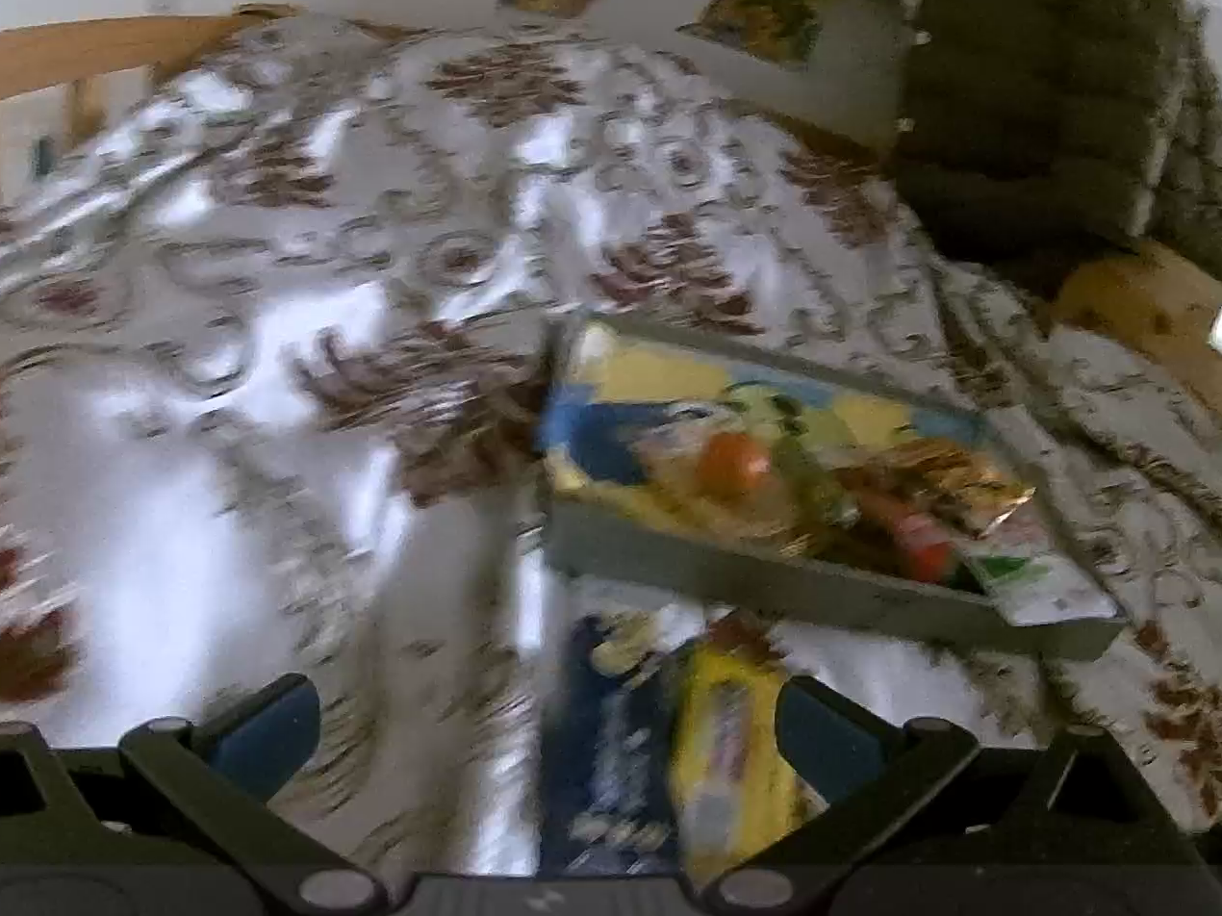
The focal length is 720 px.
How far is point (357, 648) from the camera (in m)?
0.238
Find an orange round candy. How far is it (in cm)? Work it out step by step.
Location: (734, 464)
Endpoints: (722, 501), (745, 433)
Size in the image = sqrt((745 - 722)^2 + (501 - 433)^2) = 72 px
Physical size ≈ 3.7 cm
Distance = focal length * physical size / size in the image = 720 * 3.7 / 72 = 37.0 cm
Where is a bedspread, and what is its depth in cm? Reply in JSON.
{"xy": [190, 425], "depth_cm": 25.2}
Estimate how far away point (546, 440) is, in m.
0.335
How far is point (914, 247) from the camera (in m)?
0.762
